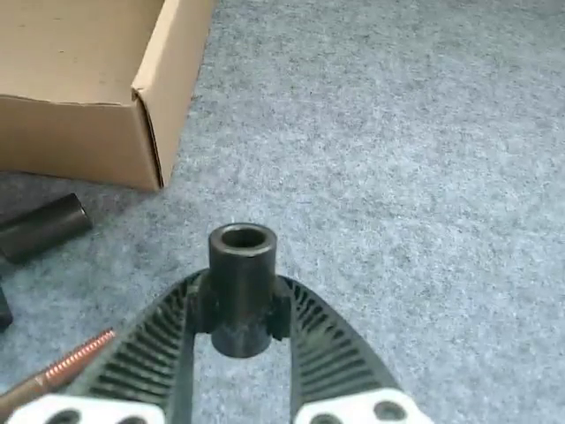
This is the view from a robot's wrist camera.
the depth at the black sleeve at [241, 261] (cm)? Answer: 10.3 cm.
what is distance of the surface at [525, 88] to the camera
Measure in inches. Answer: 10.8 in.
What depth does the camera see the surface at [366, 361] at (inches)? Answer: 3.5 in.
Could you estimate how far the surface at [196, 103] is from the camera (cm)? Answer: 22.8 cm.
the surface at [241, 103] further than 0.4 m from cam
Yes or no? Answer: No.
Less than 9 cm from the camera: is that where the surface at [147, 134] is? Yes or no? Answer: No.
